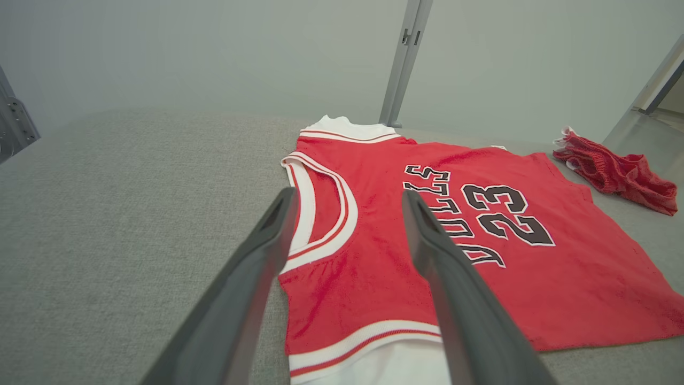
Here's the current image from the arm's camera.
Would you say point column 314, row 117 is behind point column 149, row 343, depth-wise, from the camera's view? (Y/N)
Y
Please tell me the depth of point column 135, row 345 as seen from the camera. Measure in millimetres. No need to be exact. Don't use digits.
one hundred fifty-one millimetres
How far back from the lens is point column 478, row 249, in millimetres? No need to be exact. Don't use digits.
two hundred forty-five millimetres
